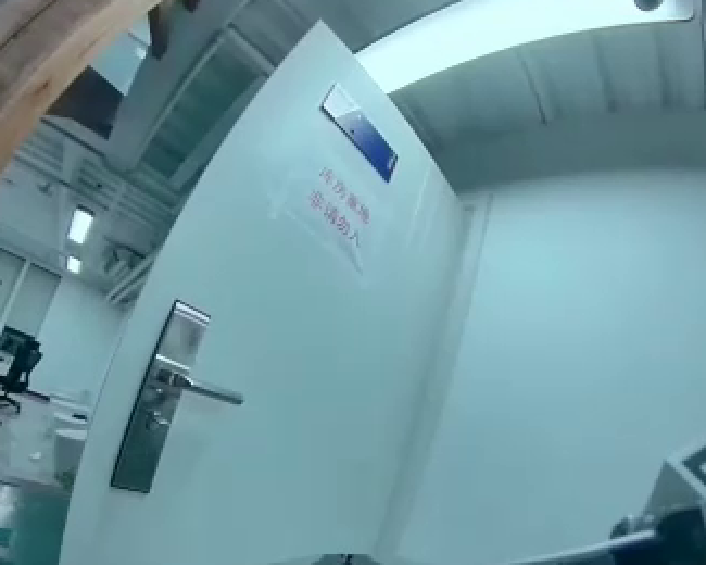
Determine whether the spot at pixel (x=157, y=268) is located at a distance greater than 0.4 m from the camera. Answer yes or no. yes
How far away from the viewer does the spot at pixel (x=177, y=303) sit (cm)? 53.5 cm
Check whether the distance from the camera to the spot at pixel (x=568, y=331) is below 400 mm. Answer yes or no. no
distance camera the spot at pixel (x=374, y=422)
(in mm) 870 mm
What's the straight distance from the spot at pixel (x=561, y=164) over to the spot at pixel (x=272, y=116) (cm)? 116.1 cm
